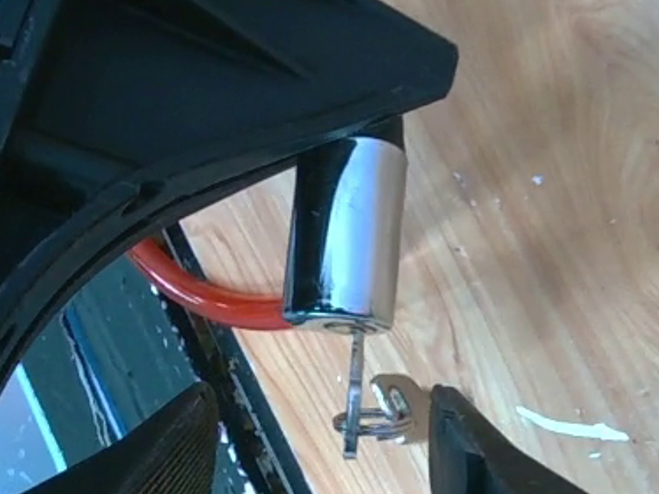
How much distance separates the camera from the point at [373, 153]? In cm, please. 16.2
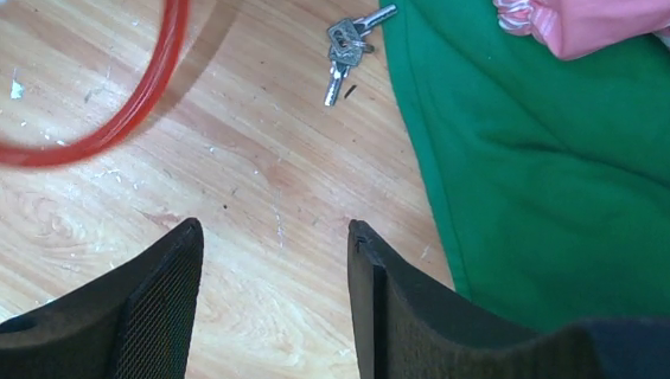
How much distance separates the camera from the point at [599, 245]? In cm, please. 29.7
